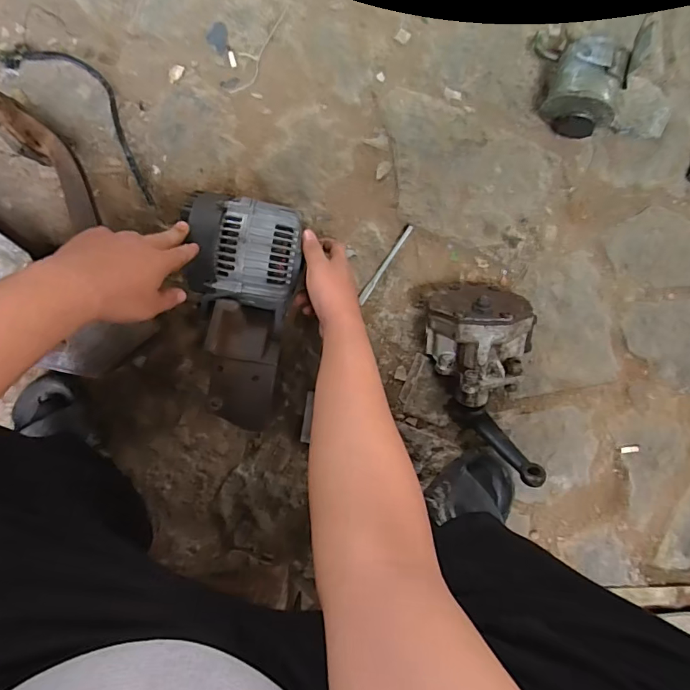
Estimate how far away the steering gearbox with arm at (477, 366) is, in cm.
63.6
